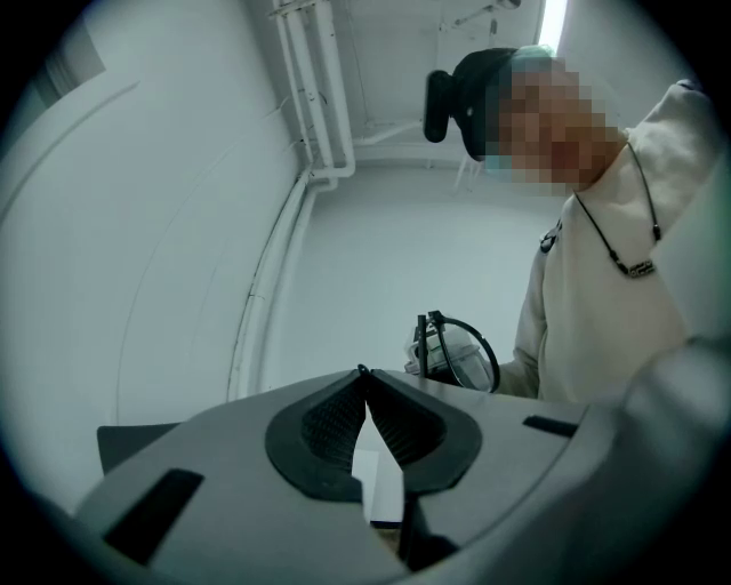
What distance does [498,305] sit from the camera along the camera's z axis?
3.483 ft

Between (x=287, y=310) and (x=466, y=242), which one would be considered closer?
(x=287, y=310)

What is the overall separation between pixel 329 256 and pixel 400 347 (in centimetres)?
82.5

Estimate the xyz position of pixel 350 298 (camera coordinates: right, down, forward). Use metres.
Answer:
(-0.107, 0.081, 1.129)

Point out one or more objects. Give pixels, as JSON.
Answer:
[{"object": "glasses", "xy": [459, 353]}]

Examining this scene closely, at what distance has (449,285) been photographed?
3.779 feet

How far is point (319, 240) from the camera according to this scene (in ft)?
4.50

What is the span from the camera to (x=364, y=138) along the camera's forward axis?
1400 mm

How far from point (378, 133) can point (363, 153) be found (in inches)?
12.07

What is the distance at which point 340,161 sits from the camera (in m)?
1.54

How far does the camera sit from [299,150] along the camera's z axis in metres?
1.26

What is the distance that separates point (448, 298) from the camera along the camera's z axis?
1.11 meters

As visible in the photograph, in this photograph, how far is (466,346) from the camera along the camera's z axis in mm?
200

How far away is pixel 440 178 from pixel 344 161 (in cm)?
113.2

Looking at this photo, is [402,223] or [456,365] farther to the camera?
[402,223]

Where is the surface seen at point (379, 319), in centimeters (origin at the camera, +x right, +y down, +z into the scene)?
(8.4, 20.5, 106.1)

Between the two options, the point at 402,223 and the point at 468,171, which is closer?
the point at 402,223

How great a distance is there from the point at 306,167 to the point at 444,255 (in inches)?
56.70
